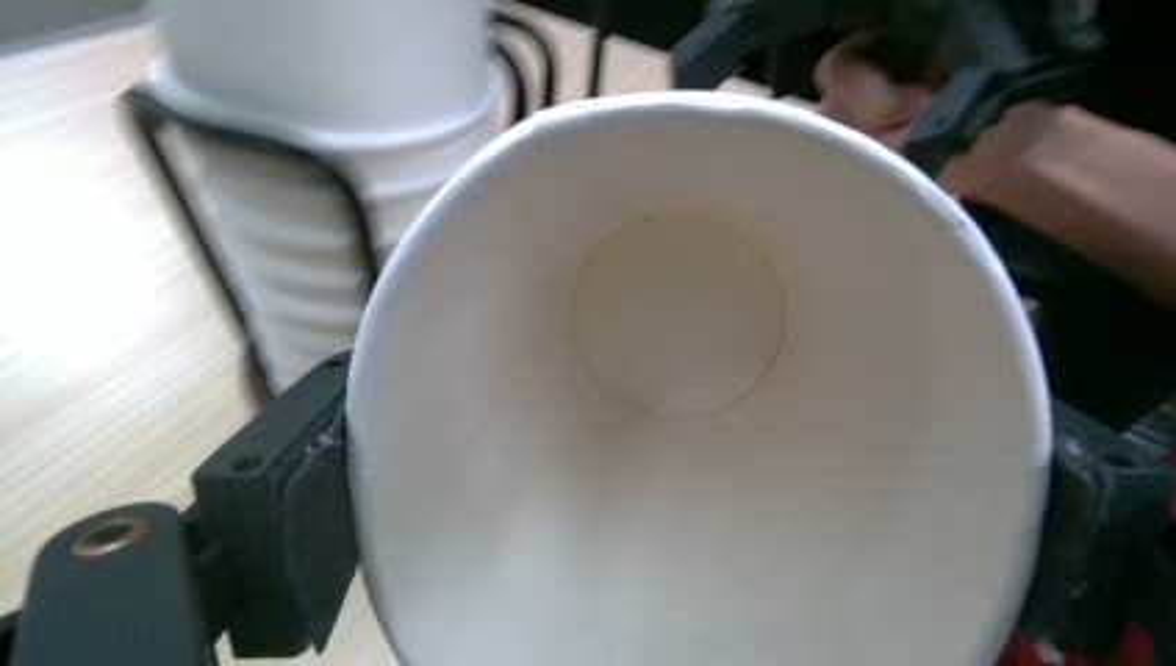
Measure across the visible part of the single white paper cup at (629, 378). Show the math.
Physical span: about 7.7 cm
Opposite edges: (350, 378), (1041, 378)
Span in the image = 1041 - 350 = 691 px
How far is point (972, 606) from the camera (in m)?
0.07
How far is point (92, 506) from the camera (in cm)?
19.6
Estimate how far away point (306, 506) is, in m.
0.07
